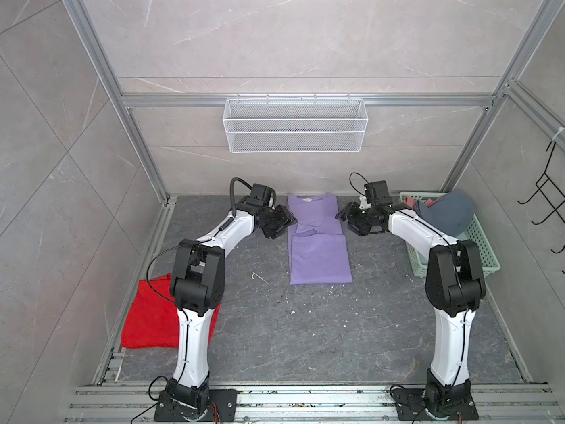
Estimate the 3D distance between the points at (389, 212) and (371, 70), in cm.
44.5
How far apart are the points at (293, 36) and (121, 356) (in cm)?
102.5
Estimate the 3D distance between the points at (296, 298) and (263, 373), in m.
0.238
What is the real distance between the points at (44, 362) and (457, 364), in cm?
92.0
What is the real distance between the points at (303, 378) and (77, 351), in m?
0.605
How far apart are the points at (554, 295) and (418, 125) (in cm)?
63.2
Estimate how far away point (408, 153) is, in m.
1.108
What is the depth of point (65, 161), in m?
0.730
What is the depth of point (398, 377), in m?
0.797
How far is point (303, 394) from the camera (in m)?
0.785
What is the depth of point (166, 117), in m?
0.992
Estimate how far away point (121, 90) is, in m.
0.916
